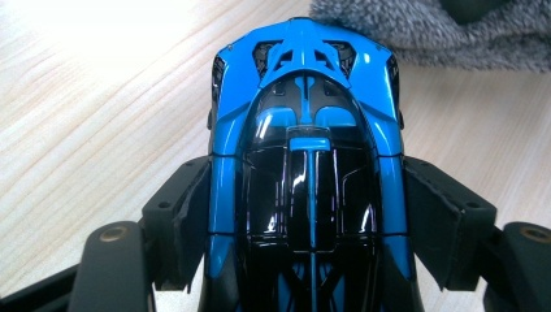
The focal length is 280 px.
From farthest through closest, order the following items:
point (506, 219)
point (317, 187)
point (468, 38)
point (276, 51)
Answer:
point (506, 219) → point (468, 38) → point (276, 51) → point (317, 187)

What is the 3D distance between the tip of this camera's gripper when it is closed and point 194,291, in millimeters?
77

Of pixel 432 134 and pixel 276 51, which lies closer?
pixel 276 51

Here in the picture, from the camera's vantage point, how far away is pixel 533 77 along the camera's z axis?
20.5 centimetres

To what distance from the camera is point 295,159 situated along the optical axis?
0.242 feet

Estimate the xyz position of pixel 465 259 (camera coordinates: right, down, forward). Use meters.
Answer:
(0.043, 0.023, 0.063)

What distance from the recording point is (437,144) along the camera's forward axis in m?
0.18

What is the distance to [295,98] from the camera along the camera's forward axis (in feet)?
0.29

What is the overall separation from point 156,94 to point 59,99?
5.9 cm

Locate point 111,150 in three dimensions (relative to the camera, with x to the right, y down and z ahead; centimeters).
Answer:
(-9.6, -0.4, 16.4)

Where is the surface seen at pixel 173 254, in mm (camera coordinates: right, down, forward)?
(-23, 22, 64)

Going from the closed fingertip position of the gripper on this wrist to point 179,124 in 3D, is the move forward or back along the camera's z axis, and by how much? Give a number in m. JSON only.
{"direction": "forward", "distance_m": 0.059}

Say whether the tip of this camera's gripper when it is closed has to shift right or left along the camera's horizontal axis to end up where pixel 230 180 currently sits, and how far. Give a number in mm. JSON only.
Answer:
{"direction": "left", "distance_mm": 23}

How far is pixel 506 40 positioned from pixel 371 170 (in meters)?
0.11

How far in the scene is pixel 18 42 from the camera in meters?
0.19

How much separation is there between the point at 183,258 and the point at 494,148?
202 mm

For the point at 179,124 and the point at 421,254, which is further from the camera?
the point at 179,124

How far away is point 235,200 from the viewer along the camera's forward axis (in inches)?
3.12

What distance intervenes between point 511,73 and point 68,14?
321mm

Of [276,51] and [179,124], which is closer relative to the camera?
[276,51]

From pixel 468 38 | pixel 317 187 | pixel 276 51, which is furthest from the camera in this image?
pixel 468 38

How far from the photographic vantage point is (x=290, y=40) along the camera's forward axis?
9.7 centimetres

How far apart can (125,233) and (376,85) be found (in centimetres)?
8.0

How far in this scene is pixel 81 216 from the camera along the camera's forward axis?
0.490 ft

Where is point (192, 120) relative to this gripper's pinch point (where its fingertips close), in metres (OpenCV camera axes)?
(-0.061, -0.030, 0.061)

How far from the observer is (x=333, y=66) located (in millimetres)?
92

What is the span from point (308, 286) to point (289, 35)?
80 mm
